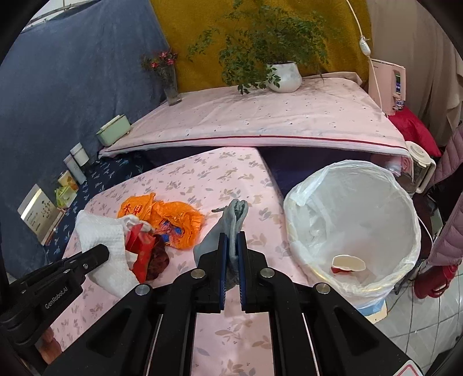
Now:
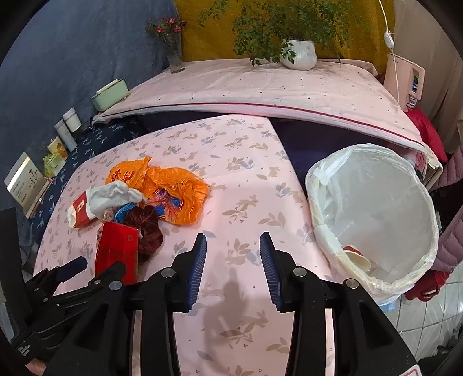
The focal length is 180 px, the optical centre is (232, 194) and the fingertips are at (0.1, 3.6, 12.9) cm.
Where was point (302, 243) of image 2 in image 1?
[280, 257]
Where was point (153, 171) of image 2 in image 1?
[158, 205]
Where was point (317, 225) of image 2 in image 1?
[291, 242]
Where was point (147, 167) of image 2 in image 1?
[152, 201]
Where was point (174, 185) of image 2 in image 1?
[176, 217]
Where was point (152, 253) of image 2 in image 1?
[160, 272]
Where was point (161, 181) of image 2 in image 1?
[165, 213]
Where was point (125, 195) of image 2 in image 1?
[136, 226]
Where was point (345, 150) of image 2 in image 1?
[322, 171]
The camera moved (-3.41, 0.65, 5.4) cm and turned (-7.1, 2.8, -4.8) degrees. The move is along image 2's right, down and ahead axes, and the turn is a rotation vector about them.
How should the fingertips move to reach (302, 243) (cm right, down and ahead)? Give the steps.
Same point in image 1: (280, 257)
Lens distortion: too large to triangulate
Depth by eye ~ 19.8 cm
Right of the camera ~ 8.4 cm
Down from the camera ~ 5.8 cm
From the fingertips = (right, down, depth) - fingertips = (8.4, 5.8, 19.8) - (0.1, 3.6, 12.9) = (8.3, 2.2, 6.9) cm
Would closing now pinch that exact spot? no
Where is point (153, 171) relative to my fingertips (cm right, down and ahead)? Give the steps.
Same point in image 1: (158, 205)
Lens distortion: small
Without the rotation = (158, 205) rotated by (7.1, -2.8, 4.8) degrees = (148, 176)
Parallax in x = 148 - 153 = -5 px, too small to triangulate
Depth by eye ~ 28.6 cm
Right of the camera ~ -13.6 cm
Down from the camera ~ -4.0 cm
From the fingertips = (right, down, depth) - fingertips = (-13.6, -4.0, 28.6) - (0.1, 3.6, 12.9) = (-13.7, -7.6, 15.7) cm
Would closing now pinch that exact spot? no
